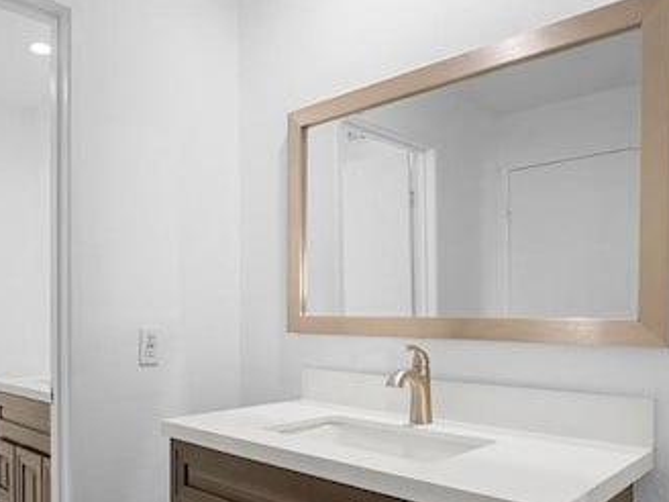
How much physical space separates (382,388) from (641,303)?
26.5 inches

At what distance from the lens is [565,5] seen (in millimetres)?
1511

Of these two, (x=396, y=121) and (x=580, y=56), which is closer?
(x=580, y=56)

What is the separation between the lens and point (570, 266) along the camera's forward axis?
1.45m

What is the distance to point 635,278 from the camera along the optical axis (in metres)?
1.35

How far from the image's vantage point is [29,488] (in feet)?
6.18

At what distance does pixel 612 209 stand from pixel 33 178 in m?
3.07

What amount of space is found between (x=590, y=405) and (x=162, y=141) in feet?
4.64

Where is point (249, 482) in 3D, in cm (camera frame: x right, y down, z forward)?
(-19, 51, 122)

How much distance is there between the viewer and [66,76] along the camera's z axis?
5.33 feet

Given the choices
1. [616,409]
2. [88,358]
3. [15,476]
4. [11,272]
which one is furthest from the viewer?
[11,272]

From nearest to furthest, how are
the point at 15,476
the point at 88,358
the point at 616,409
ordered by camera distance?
the point at 616,409 < the point at 88,358 < the point at 15,476

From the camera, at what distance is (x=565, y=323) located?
1.41 metres

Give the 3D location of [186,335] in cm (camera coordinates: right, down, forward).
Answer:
(-50, 29, 188)

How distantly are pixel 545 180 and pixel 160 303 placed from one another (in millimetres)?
1140

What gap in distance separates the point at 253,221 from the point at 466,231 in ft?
2.57

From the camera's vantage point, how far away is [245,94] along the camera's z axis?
84.9 inches

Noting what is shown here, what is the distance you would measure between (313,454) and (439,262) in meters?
0.72

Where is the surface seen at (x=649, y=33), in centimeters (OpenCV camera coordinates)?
(62, -43, 137)

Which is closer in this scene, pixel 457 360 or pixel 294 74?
pixel 457 360

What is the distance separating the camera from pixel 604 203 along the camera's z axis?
4.67 feet

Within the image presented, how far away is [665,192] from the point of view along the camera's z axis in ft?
4.36

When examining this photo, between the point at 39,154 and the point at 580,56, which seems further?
the point at 39,154
